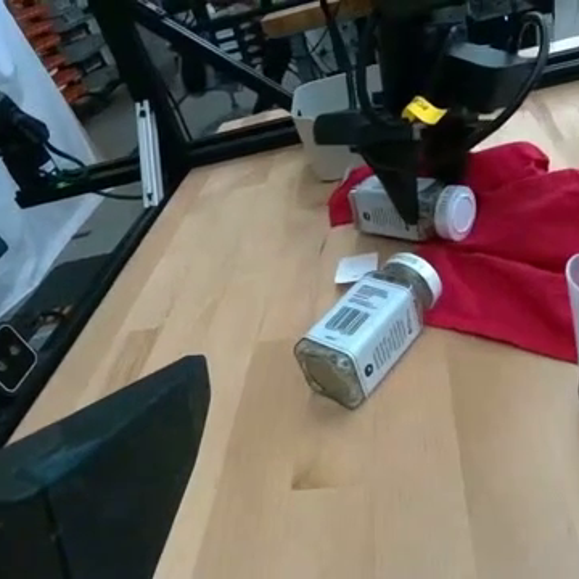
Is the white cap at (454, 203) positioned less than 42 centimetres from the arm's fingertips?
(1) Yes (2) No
(1) Yes
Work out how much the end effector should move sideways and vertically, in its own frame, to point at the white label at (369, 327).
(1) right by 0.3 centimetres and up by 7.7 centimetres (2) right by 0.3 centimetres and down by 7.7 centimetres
(2) right by 0.3 centimetres and down by 7.7 centimetres
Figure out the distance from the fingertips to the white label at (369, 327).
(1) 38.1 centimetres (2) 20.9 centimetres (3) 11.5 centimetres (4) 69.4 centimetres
(2) 20.9 centimetres
